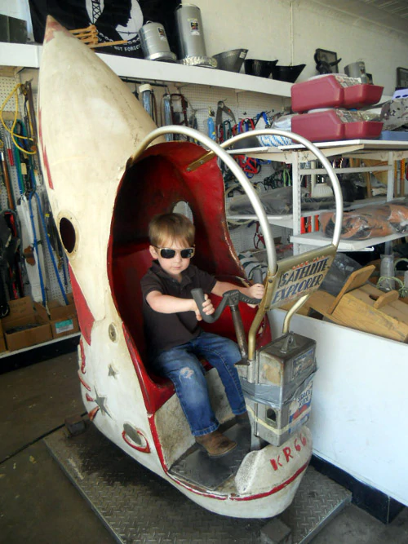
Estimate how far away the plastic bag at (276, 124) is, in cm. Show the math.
Opposite edges: (255, 126), (291, 126)
Physical size ≈ 24.6 cm
Apparent size = 291 − 255 = 36 px
Focal length ≈ 380 px
Depth = focal length × physical size / apparent size = 380 × 24.6 / 36 = 259.7 cm
